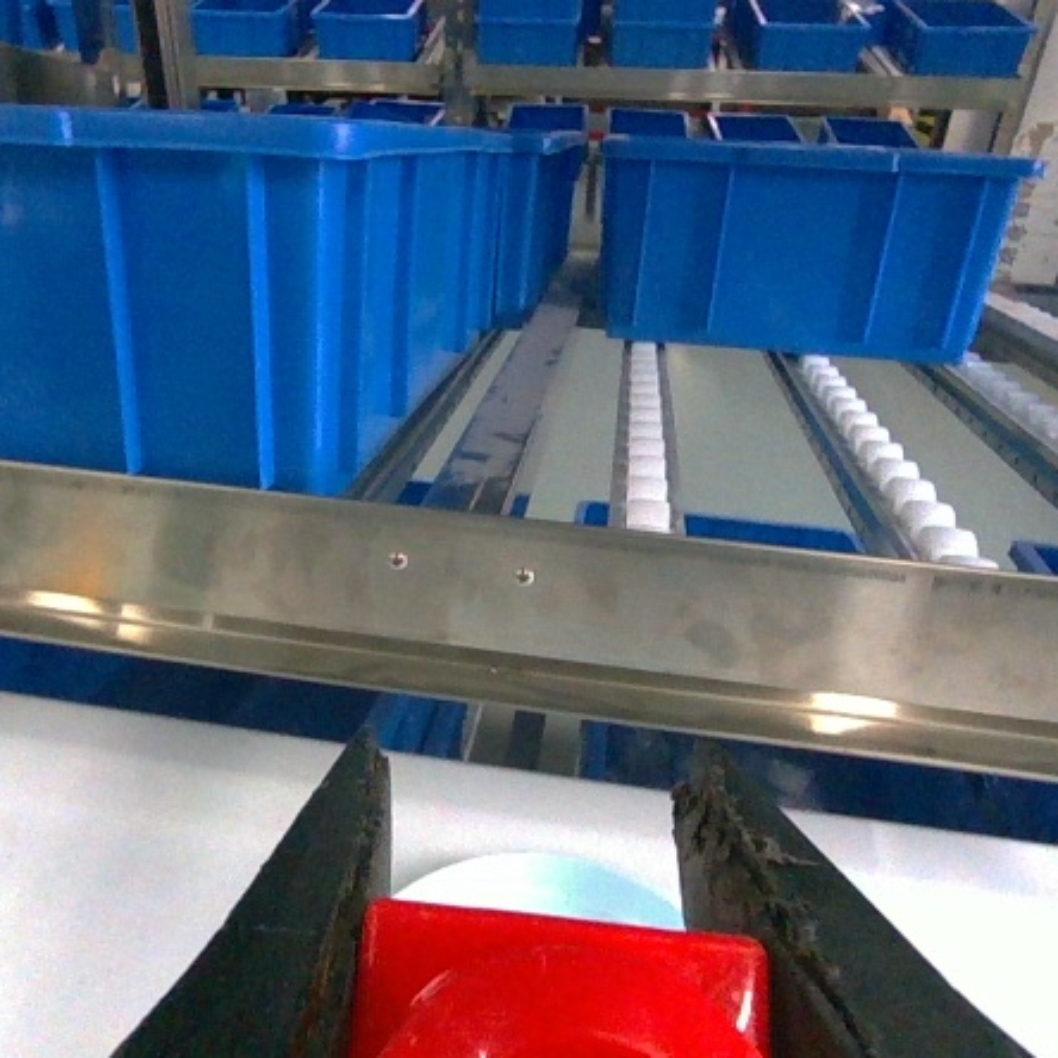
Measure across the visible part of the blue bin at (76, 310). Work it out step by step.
True size ≈ 15.7 cm
Edge pixels: (69, 463), (87, 110)
Size in pixels = sqrt((87 - 69)^2 + (463 - 110)^2) = 353 px
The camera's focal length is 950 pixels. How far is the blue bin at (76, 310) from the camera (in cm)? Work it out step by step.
Distance from the camera = focal length * true size / size in pixels = 950 * 15.7 / 353 = 42.3 cm
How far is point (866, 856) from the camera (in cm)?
49.0
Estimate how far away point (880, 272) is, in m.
0.803
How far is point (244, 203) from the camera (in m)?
0.376
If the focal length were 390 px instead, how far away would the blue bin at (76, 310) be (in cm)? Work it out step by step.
Distance from the camera = focal length * true size / size in pixels = 390 * 15.7 / 353 = 17.3 cm
